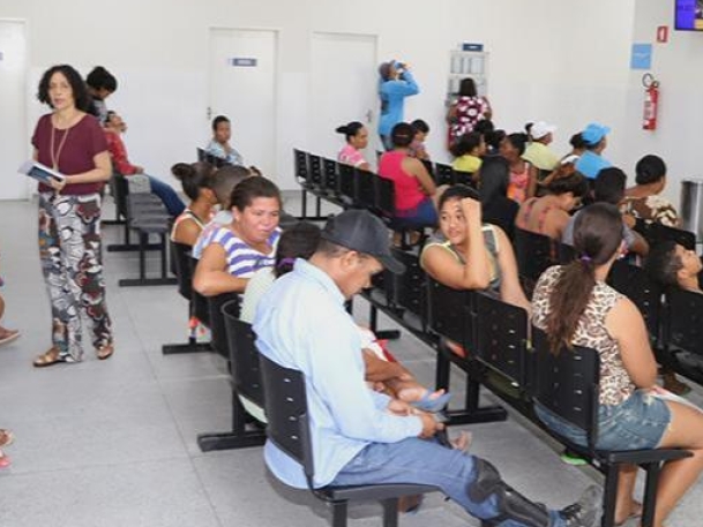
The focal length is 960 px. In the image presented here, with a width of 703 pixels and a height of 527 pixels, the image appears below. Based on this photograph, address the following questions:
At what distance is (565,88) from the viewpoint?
13778mm

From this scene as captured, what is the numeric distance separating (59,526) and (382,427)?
54.8 inches

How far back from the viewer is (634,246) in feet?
18.5

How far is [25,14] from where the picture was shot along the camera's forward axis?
1128 cm

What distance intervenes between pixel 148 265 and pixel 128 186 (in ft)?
2.51

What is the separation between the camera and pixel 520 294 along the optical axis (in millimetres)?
4282

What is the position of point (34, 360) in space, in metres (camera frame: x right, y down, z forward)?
(-1.75, 0.53, 5.31)

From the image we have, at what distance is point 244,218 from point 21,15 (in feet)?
27.6

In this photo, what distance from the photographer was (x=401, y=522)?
3487 millimetres

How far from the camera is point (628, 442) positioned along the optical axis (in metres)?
3.08

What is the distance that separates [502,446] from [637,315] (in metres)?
1.41

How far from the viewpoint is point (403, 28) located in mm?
12820

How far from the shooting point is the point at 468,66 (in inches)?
517

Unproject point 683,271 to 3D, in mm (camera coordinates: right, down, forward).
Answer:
(1433, 35, 4148)

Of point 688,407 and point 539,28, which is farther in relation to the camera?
point 539,28

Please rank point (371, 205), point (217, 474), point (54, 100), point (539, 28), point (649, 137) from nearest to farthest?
point (217, 474) < point (54, 100) < point (371, 205) < point (649, 137) < point (539, 28)

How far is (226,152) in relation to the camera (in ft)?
28.7

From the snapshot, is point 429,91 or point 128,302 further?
point 429,91

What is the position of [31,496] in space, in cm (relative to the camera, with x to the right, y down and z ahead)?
(-120, 88, 362)

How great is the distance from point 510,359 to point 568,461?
2.81 feet

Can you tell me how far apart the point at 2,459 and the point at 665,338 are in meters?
2.82

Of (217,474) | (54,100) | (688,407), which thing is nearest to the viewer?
(688,407)

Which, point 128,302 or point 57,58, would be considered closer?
point 128,302
